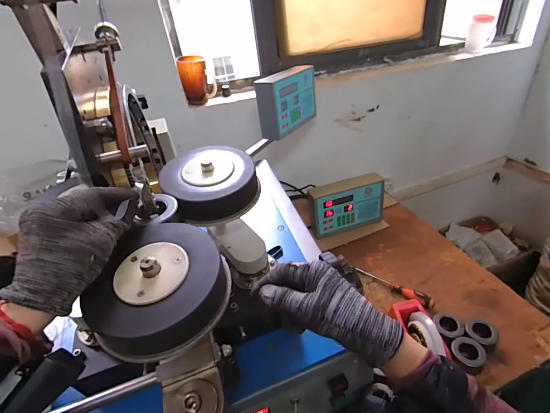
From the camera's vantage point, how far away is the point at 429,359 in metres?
0.262

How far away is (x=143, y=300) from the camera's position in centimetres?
29.6

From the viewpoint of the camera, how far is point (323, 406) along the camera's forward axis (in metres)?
0.524

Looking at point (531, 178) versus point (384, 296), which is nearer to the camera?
point (384, 296)

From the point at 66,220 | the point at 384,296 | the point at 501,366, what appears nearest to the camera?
the point at 66,220

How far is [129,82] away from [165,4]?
8.78 inches

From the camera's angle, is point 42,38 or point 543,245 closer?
point 42,38

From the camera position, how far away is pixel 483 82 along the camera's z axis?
1.165m

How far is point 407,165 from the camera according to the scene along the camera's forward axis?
129.9 centimetres

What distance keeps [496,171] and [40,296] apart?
1754 millimetres

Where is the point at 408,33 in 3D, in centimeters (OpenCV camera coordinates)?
(47.1, -60.6, 106.7)

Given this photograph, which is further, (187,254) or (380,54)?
(380,54)

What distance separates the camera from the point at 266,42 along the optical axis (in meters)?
0.948

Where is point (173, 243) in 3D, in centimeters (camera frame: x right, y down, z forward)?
(-10.9, 4.0, 34.2)

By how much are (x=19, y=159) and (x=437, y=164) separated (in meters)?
1.431

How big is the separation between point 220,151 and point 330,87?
67.7cm

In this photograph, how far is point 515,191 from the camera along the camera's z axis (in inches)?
53.53

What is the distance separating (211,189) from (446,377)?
0.325 m

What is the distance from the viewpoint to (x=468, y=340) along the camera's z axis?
0.601m

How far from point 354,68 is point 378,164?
0.426m

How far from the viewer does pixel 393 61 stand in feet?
3.606

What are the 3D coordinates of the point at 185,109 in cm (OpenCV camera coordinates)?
(-25.2, -27.3, 89.7)

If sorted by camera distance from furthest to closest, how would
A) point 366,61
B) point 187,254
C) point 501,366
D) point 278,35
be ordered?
point 366,61, point 278,35, point 501,366, point 187,254
